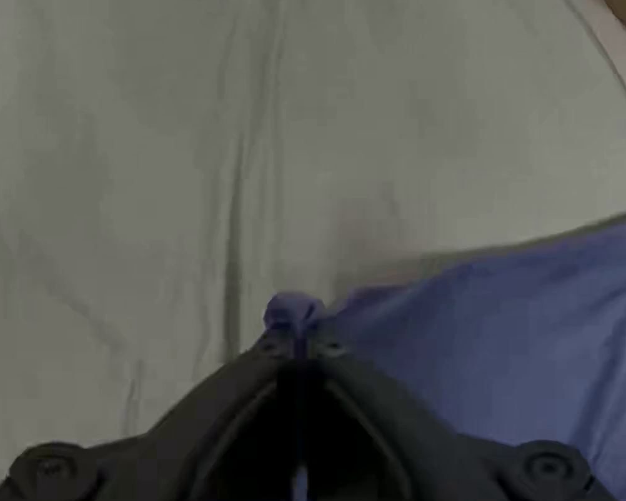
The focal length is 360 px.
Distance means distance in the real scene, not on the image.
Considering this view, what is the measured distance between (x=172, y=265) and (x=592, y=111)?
430 millimetres

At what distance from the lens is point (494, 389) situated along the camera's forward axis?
0.180 meters

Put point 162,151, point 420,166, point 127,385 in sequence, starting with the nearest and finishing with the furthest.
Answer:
point 127,385
point 162,151
point 420,166

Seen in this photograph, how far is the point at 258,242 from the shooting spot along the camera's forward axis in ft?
0.600

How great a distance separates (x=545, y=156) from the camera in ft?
0.815

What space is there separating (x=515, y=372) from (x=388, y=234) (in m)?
0.115

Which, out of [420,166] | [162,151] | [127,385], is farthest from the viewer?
[420,166]

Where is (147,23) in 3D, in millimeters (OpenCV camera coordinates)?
(-132, -174, 219)

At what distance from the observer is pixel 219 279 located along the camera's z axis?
17.3 centimetres

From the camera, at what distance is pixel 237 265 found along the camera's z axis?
177 millimetres

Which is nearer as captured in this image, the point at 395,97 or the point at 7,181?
the point at 7,181

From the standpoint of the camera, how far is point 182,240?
0.574 ft

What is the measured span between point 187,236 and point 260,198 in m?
0.045

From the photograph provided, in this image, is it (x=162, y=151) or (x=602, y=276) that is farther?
(x=602, y=276)

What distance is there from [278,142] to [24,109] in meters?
0.183

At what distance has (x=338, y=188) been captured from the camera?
0.661 feet

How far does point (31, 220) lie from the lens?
15.9 centimetres

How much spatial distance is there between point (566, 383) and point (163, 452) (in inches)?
9.36

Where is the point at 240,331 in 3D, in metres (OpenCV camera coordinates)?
(-0.034, 0.039, 0.167)

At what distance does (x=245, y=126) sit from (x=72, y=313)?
145 millimetres

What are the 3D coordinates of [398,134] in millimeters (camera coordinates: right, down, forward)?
(58, -75, 224)

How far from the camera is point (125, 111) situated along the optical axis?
0.192 m

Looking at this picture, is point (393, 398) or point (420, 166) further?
point (420, 166)
